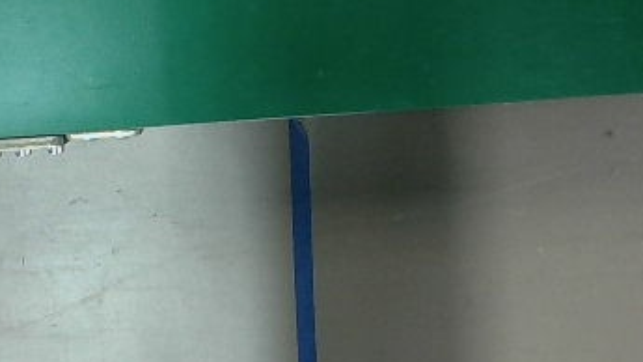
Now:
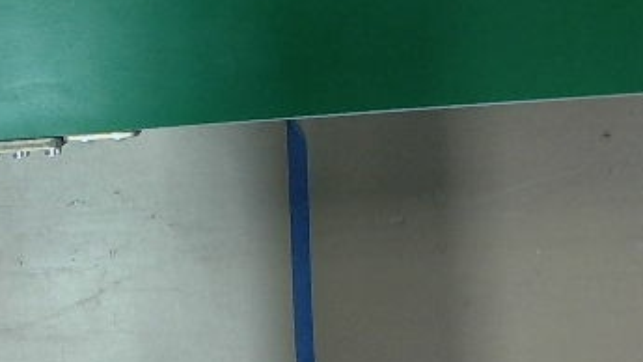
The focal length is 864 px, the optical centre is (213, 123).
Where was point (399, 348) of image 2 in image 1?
[401, 346]
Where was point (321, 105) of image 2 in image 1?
[323, 104]
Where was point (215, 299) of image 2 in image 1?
[217, 298]
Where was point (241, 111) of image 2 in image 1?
[243, 109]
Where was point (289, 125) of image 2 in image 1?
[291, 124]
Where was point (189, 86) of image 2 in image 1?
[191, 85]
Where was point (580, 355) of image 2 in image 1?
[582, 354]
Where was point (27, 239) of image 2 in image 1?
[29, 238]
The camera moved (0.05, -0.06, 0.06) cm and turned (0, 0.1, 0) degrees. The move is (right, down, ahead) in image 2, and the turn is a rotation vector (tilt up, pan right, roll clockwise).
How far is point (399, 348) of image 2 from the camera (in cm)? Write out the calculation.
Match in image 1: (401, 346)
Lens distortion: small
Without the rotation = (401, 346) rotated by (0, -0.1, 0) degrees = (399, 346)
Disparity in y = 346 − 348 = -2 px, too small to triangulate
Estimated depth ≈ 46.8 cm
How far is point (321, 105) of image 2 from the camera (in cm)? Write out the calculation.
Match in image 1: (323, 104)
Lens distortion: small
Without the rotation = (323, 104) rotated by (0, -0.1, 0) degrees = (321, 104)
Disparity in y = 104 − 105 = -1 px, too small to triangulate
Estimated depth ≈ 38.1 cm
